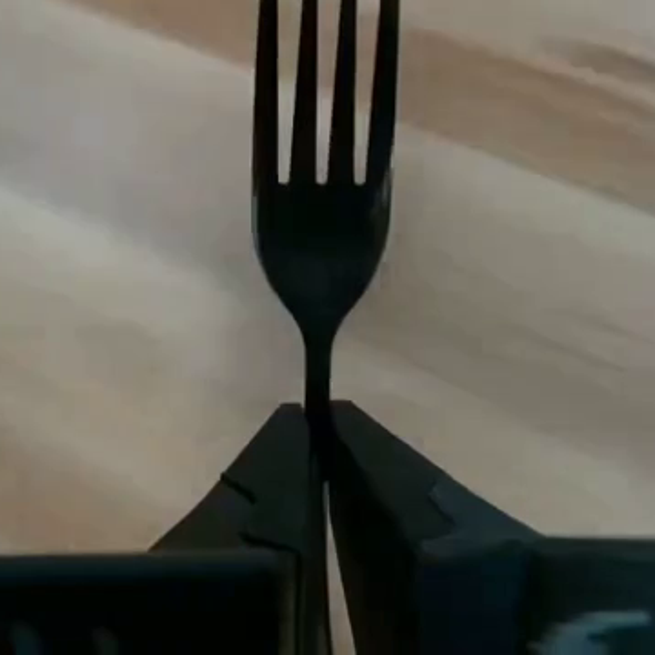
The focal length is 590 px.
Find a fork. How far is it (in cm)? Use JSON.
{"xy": [319, 219], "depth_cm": 9.9}
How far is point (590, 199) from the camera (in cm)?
10.7
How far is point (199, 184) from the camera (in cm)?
12.9
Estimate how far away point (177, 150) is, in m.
0.130
